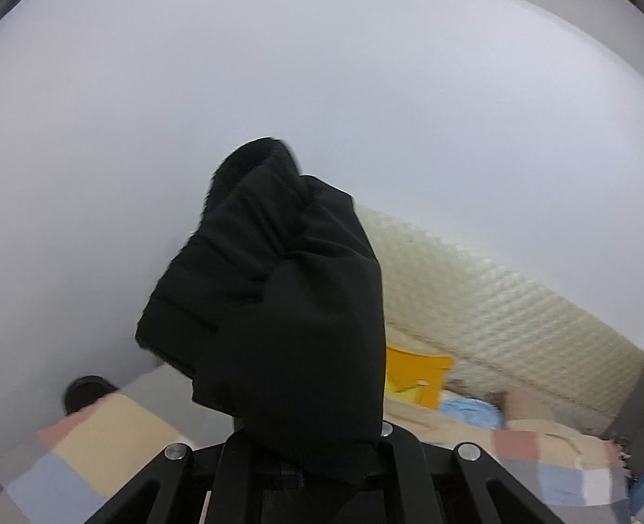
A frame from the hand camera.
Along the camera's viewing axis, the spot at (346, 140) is 110.4 centimetres out.
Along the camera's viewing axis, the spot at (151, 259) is 98.3 centimetres out.
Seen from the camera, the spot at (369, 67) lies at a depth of 101.6 centimetres.
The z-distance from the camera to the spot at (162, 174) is 89.9 centimetres.
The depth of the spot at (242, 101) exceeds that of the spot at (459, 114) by 17.1 centimetres.
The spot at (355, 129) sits 108.4 centimetres from the camera.
